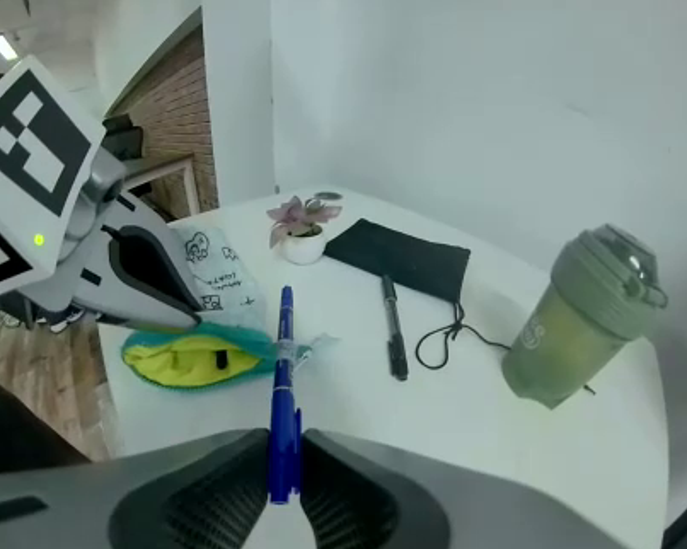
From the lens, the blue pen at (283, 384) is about 12.6 centimetres away.
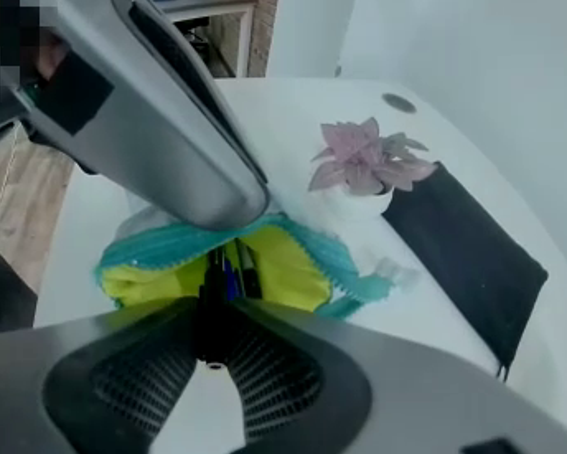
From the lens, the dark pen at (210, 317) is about 9.7 centimetres away.
